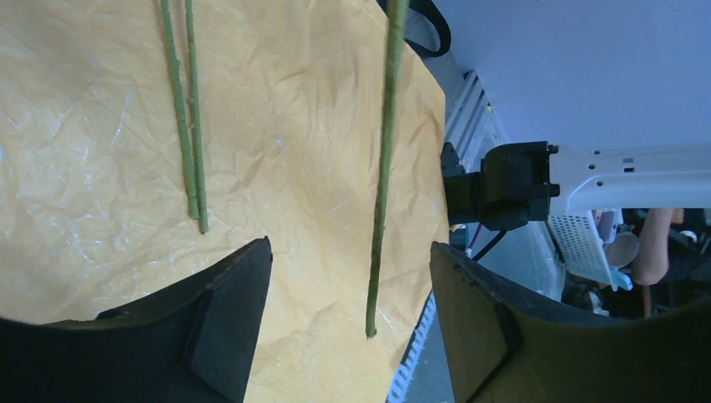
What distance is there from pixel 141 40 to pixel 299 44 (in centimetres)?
14.1

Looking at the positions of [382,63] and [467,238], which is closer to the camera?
[382,63]

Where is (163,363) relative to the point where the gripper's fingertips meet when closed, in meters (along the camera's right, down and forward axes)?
(-0.033, 0.012, -0.082)

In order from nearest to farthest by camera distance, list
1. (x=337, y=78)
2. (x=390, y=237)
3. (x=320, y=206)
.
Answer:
(x=320, y=206) → (x=337, y=78) → (x=390, y=237)

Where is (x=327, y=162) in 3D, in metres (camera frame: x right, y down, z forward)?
(-0.026, -0.037, 0.338)

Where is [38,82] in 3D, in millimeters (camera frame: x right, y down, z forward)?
(-169, -64, 191)

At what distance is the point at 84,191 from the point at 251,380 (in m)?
0.165

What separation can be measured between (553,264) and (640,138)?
0.355 metres

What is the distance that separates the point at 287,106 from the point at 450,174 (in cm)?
28.5

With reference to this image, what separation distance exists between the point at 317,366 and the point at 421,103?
294 mm

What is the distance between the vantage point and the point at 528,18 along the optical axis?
0.568 meters

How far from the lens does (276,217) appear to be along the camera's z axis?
0.969 feet

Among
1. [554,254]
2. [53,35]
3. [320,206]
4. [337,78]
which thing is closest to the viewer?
[53,35]

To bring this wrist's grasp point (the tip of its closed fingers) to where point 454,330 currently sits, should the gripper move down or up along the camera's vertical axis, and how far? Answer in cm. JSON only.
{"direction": "down", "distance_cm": 2.2}

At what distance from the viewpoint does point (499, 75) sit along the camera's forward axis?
651 millimetres

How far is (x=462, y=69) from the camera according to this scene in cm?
66.1

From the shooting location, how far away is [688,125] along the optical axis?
1.932 ft

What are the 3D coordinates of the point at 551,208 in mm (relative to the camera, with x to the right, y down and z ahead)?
(201, 6, 370)

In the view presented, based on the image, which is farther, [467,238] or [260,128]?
[467,238]

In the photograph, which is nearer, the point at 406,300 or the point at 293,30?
the point at 293,30

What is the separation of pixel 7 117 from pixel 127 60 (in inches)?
2.86

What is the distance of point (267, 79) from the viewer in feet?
0.999

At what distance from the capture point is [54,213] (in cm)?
19.2

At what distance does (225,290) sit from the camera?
0.325ft

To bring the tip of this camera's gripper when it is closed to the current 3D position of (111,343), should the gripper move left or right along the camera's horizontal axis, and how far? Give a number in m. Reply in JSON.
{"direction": "left", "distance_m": 0.033}

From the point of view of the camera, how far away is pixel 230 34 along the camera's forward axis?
0.943 feet

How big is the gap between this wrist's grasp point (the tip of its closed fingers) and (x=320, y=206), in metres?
0.182
